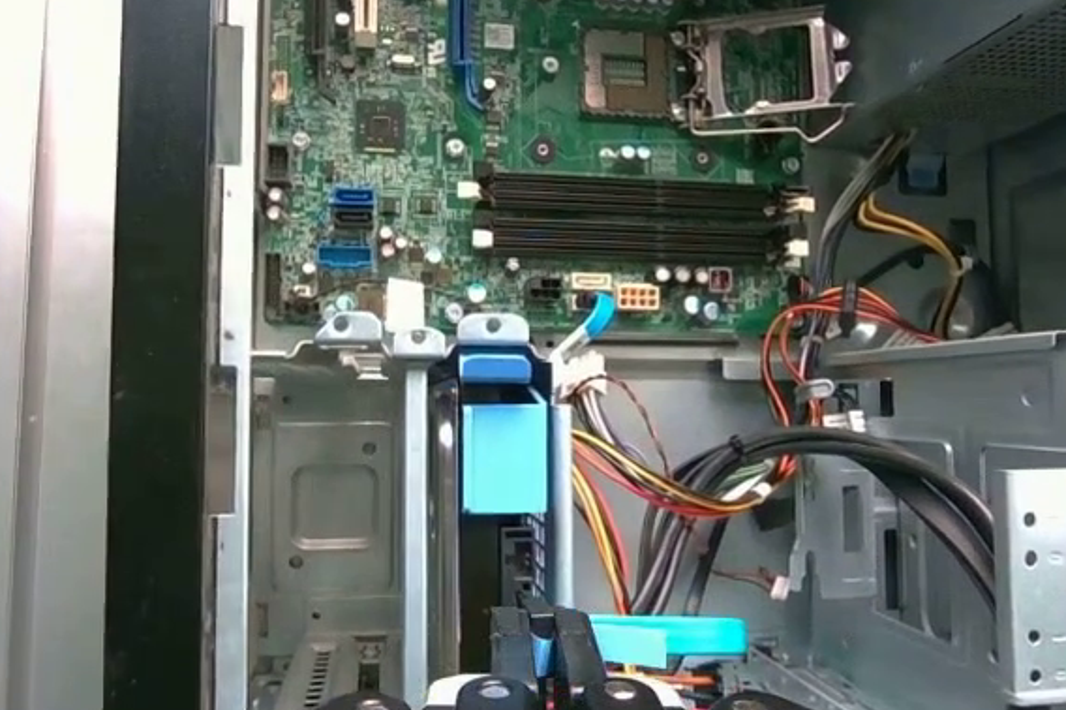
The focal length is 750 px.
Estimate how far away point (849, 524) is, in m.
0.296
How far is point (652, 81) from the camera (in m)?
0.339
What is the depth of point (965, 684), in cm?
24.9
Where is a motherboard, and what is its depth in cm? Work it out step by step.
Position in the image: (520, 94)
Edges: (266, 101), (790, 119)
Size in pixels = √((790 - 266)² + (119 - 101)²) = 524 px
True size ≈ 23.2 cm
Depth = focal length × true size / size in pixels = 750 × 23.2 / 524 = 33.2 cm
